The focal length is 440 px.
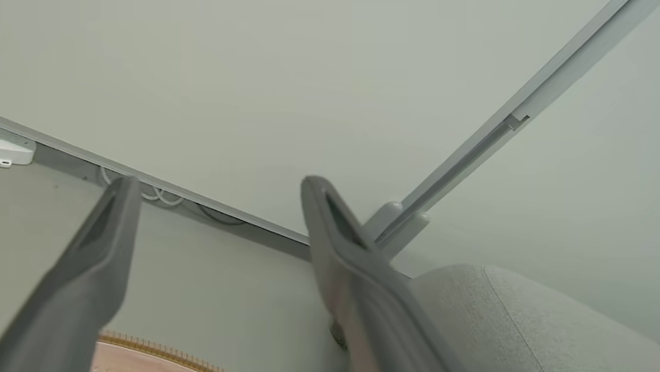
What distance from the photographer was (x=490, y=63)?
29.57 inches

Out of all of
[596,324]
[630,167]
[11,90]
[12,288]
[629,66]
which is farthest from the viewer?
[630,167]

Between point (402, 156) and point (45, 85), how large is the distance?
617 millimetres

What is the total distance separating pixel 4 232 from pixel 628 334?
3.144 ft

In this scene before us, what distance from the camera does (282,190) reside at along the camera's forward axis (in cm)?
82.8

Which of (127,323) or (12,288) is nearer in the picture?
(12,288)

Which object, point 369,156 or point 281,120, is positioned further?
point 369,156

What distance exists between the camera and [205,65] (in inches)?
24.76

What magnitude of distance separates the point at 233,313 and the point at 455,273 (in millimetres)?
364

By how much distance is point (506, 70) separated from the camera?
0.766 meters

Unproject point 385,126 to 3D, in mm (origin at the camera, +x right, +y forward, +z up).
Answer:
(93, 783, 103)

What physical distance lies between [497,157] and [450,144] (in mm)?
112

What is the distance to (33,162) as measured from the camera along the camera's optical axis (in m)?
0.672

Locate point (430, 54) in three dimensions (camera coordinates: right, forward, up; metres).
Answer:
(0.154, 0.712, 0.205)

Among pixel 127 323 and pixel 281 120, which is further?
pixel 281 120

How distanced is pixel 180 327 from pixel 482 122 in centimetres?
62.0

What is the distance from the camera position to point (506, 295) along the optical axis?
64.6 cm

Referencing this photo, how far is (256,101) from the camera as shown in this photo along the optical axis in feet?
2.264

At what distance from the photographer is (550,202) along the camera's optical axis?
3.348 feet

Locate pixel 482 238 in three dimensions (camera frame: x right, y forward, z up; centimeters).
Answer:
(32.9, 105.6, -11.4)

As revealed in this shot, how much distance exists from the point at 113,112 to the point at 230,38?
0.223 m

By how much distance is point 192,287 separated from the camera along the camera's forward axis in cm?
73.0

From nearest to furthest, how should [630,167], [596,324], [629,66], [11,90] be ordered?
[11,90], [596,324], [629,66], [630,167]
